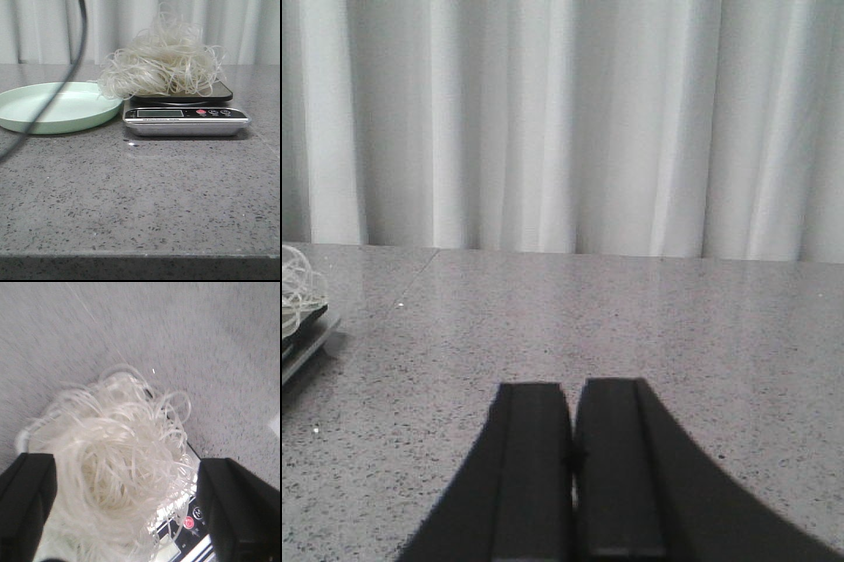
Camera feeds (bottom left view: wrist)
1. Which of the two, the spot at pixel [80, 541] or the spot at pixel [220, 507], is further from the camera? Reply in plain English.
The spot at pixel [80, 541] is deeper.
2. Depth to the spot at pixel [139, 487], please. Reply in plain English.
27.4 cm or so.
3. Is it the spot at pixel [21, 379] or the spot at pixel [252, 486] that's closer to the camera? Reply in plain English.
The spot at pixel [252, 486] is nearer the lens.
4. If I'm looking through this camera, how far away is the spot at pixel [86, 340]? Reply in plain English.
Looks like 35.5 cm.
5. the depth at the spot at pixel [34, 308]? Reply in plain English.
The spot at pixel [34, 308] sits about 35.0 cm away.
